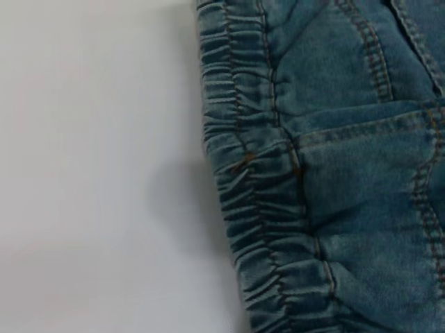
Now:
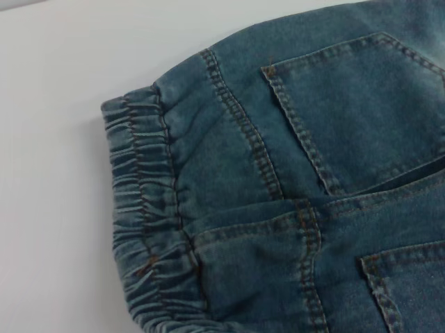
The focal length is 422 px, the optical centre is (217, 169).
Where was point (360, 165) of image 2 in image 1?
out of view
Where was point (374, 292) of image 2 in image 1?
out of view
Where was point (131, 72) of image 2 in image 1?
out of view
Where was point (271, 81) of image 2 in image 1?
out of view
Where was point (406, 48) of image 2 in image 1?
out of view
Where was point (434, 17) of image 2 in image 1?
out of view
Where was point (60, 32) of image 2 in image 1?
out of view
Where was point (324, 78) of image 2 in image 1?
out of view
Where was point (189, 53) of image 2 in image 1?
out of view
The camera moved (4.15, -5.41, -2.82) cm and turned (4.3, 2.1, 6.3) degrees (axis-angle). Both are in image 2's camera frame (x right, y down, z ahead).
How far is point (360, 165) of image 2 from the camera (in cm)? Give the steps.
In image 1: out of view, so can't triangulate
Depth by eye ~ 29.2 cm
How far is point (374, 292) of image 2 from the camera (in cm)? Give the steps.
In image 1: out of view, so can't triangulate
Depth by eye ~ 25.0 cm
